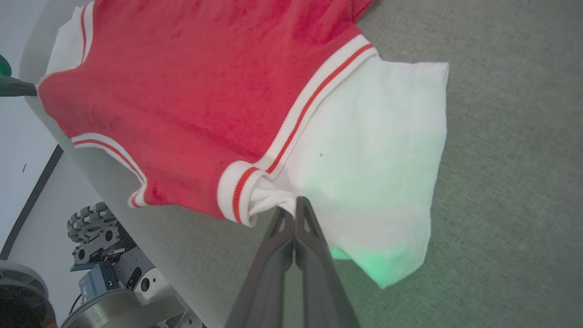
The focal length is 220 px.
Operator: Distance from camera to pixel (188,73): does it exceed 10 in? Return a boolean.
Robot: False
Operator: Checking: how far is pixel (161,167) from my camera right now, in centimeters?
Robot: 16.4
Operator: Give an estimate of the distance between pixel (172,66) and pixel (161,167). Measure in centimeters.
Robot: 9.8
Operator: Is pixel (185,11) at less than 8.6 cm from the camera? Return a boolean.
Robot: False
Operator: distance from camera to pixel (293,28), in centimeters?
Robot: 16.4
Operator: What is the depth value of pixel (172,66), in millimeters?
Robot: 197
